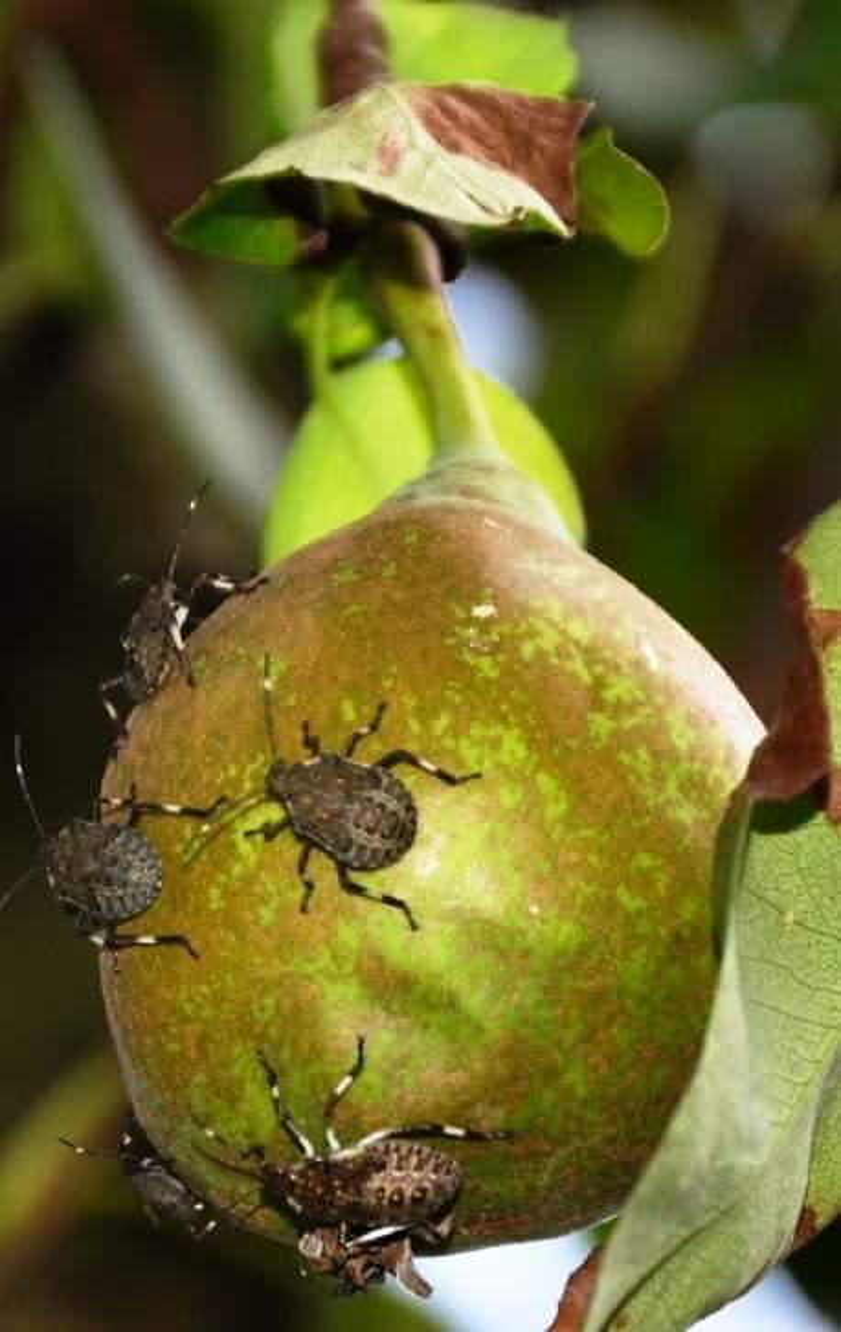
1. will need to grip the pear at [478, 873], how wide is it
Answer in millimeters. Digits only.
52
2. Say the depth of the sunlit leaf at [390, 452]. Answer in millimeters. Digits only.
331
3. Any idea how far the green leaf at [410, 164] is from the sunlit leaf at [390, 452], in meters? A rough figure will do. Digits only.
0.06
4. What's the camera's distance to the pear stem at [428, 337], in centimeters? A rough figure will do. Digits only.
31
